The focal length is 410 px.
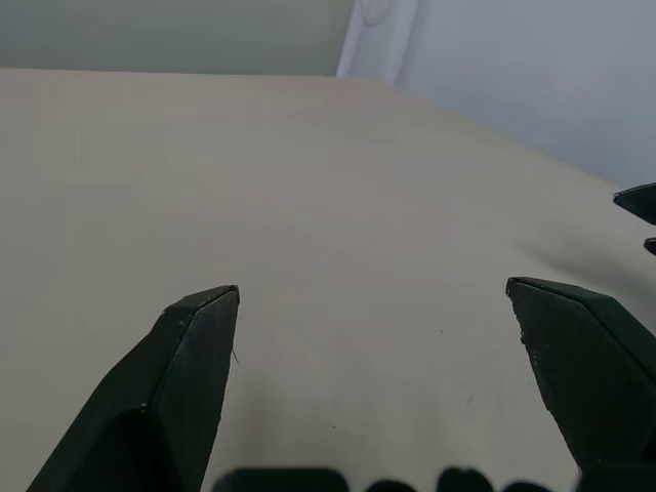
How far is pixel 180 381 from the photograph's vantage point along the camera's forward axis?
66mm

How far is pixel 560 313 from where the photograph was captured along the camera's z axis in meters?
0.082

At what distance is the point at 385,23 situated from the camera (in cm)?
94.0

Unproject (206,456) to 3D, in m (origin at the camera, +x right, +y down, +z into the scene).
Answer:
(-0.023, 0.039, 0.076)

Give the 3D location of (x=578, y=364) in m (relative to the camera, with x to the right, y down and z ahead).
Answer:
(0.047, 0.022, 0.075)

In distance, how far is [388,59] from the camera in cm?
96.9

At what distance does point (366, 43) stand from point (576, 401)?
3.442 feet

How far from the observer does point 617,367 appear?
0.065m

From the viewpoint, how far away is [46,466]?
0.177ft

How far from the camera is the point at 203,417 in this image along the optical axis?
7.5 centimetres

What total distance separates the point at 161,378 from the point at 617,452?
0.074 metres

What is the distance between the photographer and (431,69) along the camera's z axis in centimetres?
92.9

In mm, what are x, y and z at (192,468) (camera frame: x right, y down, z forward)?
(-23, 38, 69)

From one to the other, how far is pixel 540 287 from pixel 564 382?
21mm

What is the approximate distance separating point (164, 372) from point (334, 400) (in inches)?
5.15

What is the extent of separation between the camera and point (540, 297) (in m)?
0.090

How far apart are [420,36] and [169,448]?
1033 mm

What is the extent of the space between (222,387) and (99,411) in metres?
0.033
